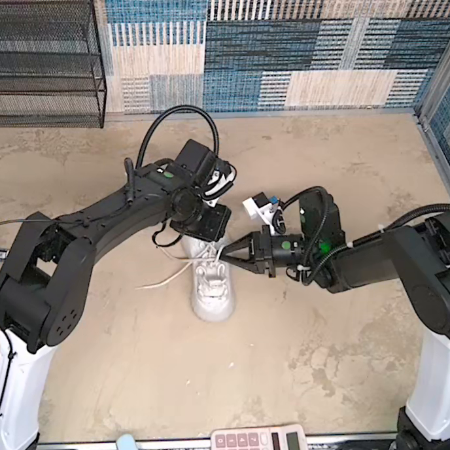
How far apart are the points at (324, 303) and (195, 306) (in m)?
0.24
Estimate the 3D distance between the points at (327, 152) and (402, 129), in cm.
20.5
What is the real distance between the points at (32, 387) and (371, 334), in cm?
59.8
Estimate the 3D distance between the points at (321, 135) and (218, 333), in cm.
55.7
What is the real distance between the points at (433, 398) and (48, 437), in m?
0.57
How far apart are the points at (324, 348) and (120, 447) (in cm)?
38.3
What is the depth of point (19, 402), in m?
0.60
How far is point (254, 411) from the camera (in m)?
0.81
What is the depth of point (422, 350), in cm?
61.6
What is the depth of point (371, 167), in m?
1.12
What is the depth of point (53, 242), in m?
0.58
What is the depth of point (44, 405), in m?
0.82
